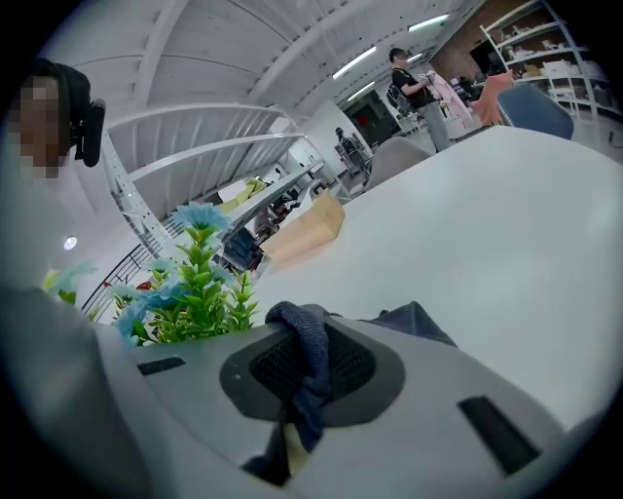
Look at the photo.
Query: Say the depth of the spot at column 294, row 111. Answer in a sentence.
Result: By my estimate, the spot at column 294, row 111 is 3393 mm from the camera.
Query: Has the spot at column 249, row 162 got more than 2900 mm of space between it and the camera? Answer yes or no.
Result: no
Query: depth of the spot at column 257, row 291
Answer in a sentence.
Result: The depth of the spot at column 257, row 291 is 393 mm.
